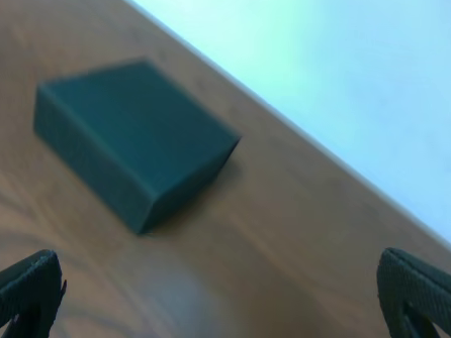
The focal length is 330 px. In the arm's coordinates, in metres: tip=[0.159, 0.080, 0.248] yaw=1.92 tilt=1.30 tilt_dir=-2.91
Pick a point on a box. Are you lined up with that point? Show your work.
Box: at (132, 135)
Going straight down, the gripper lands: below the image
Gap right in the image ~ -0.034 m
Gap up in the image ~ 0.251 m
Image right, in the arm's axes = (cos(yaw), sin(yaw)) = (cos(1.92), sin(1.92)) = (-0.342, 0.940)
Image up, in the arm's axes = (-sin(yaw), cos(yaw)) = (-0.940, -0.342)
Move = gap right * image right + gap up * image up = -0.034 * (-0.342, 0.940) + 0.251 * (-0.940, -0.342) = (-0.224, -0.118) m
New position = tip + move = (0.159, 0.080) + (-0.224, -0.118) = (-0.065, -0.038) m
Length of the move = sqrt((-0.224)**2 + (-0.118)**2) = 0.253 m
Lined up (within 0.02 m)? 0.253 >= 0.02, so no
